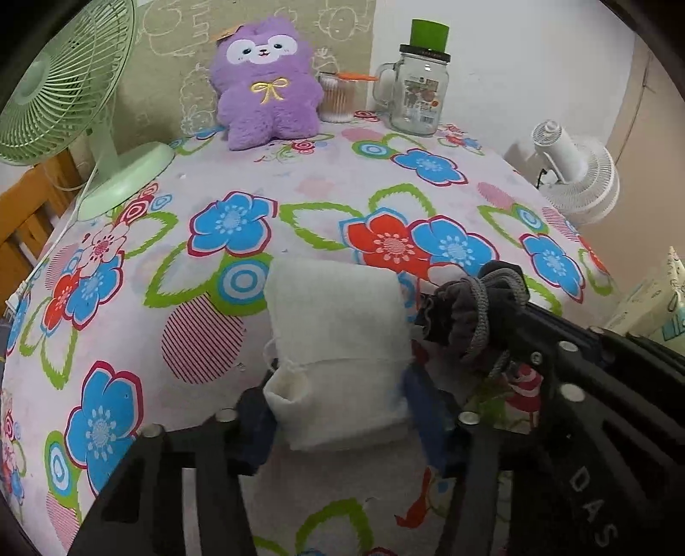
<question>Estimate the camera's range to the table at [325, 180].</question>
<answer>22.3 cm</answer>
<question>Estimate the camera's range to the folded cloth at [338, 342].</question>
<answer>10.5 cm</answer>
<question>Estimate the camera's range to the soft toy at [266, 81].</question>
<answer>21.5 cm</answer>
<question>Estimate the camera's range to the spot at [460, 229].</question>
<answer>19.6 cm</answer>
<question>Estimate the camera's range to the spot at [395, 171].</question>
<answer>24.2 cm</answer>
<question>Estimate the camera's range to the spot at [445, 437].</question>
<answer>6.7 cm</answer>
